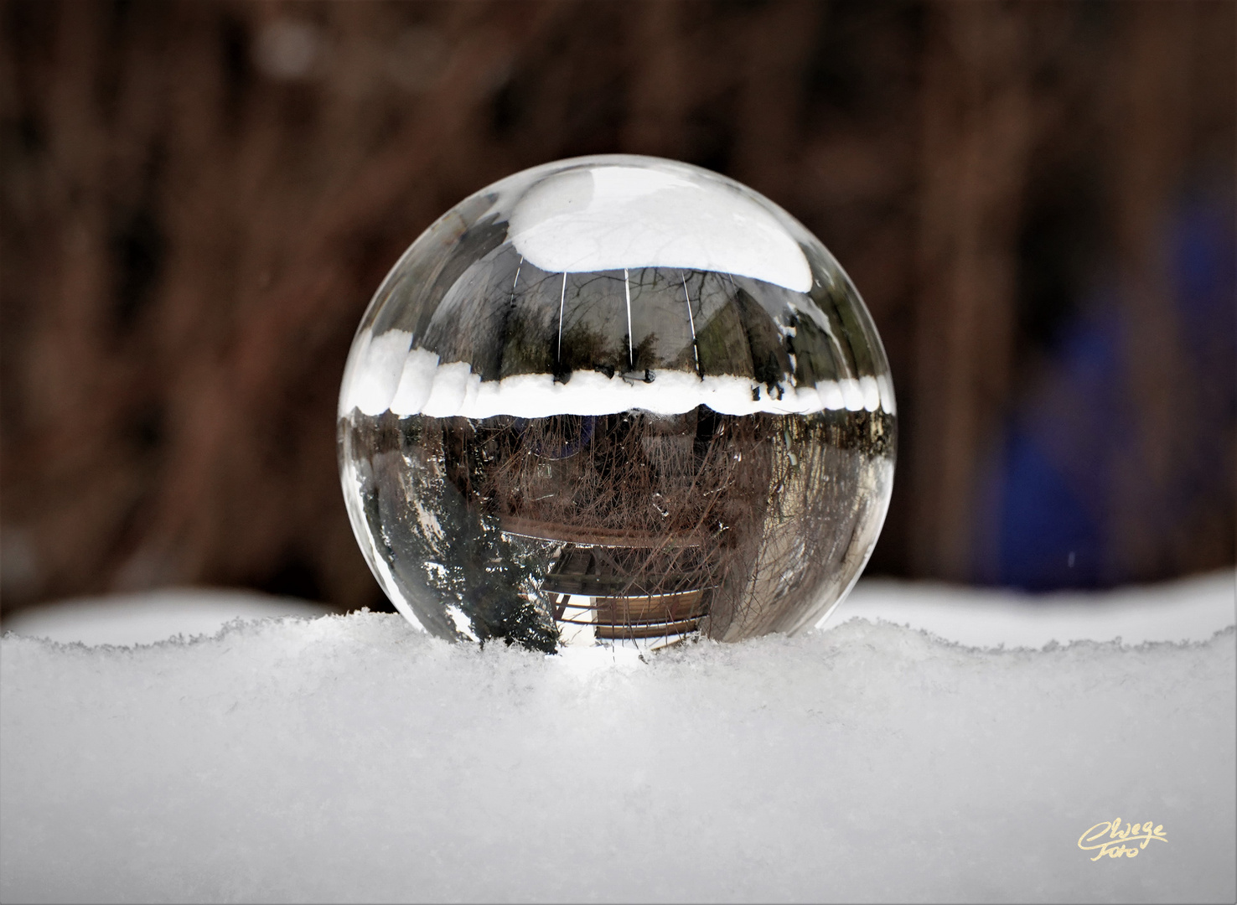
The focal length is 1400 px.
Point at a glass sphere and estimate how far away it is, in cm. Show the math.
Position in the image: (615, 416)
Endpoints: (338, 421), (892, 407)
Apparent size = sqrt((892 - 338)^2 + (421 - 407)^2) = 554 px
True size ≈ 8.0 cm
Depth = focal length * true size / apparent size = 1400 * 8.0 / 554 = 20.2 cm
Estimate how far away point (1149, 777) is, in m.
0.186
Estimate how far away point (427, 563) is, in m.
0.208
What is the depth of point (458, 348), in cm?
20.2
